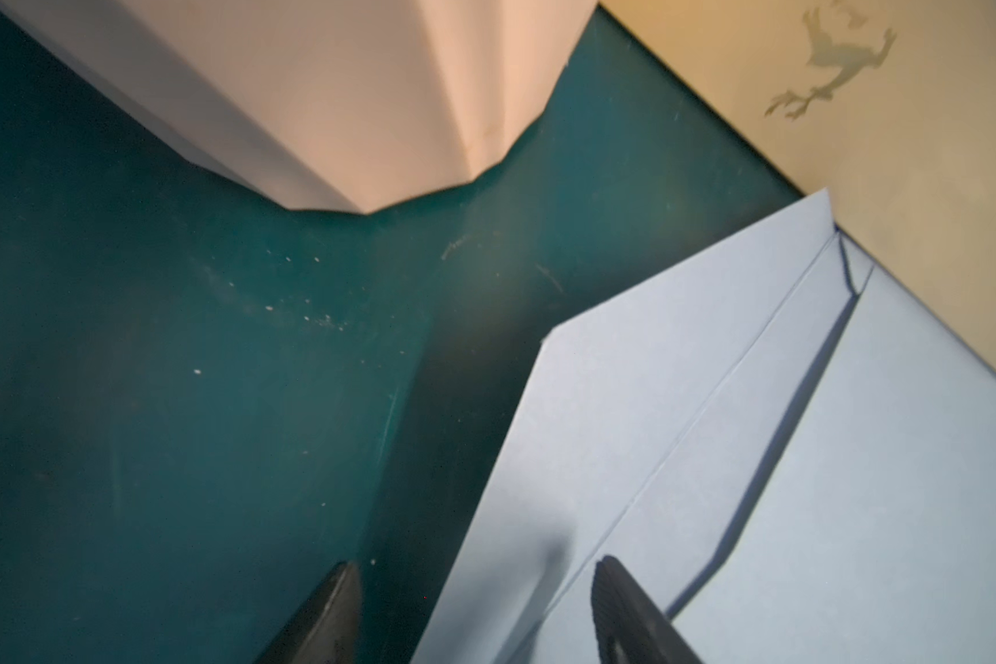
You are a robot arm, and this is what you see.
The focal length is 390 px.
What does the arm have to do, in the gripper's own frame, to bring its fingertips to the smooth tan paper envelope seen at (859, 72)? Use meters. 0.123 right, 0.105 up and 0.085 forward
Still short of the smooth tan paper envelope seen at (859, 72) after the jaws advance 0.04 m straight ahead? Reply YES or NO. YES.
